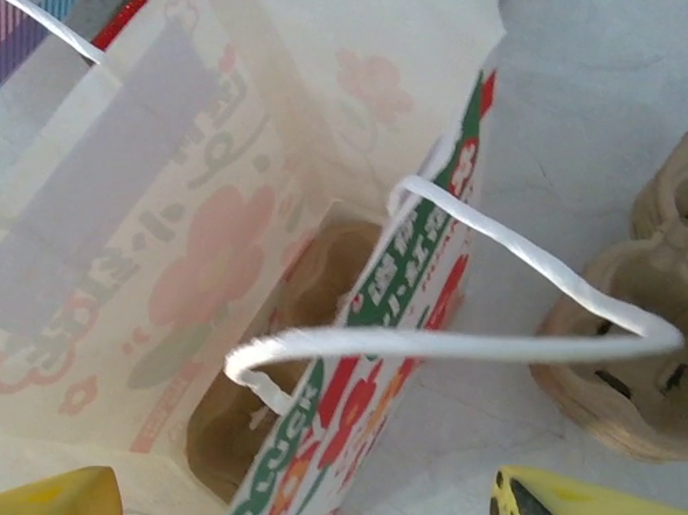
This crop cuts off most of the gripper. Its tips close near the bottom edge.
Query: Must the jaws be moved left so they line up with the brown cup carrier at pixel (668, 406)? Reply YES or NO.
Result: NO
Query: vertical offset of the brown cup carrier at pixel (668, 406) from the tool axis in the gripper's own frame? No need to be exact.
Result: down: 12 centimeters
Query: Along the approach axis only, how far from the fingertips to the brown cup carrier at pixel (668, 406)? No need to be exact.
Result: 18 centimeters
